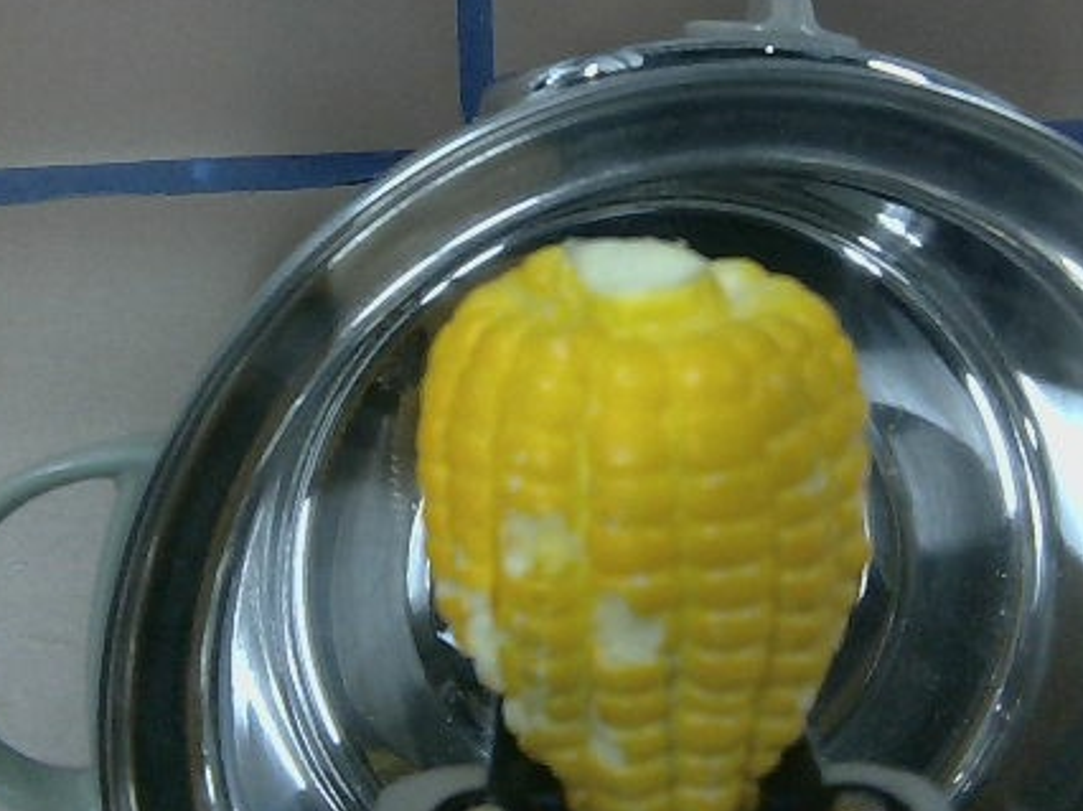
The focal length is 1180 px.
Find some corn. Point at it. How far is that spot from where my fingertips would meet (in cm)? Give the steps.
Where the fingertips would meet: pixel (634, 720), depth ≈ 16.0 cm
Corn: pixel (641, 425), depth ≈ 10.8 cm
Forward = object depth - fingertip depth = 10.8 - 16.0 = -5.2 cm
Right of the fingertips ≈ -0.3 cm
Down from the fingertips ≈ -4.6 cm
Straight-line distance = sqrt(forward^2 + right^2 + down^2) = sqrt((-5.2)^2 + (-0.3)^2 + (-4.6)^2) = 6.9 cm
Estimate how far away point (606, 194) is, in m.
0.221
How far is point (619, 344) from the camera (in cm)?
11.3
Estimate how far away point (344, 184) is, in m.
0.336
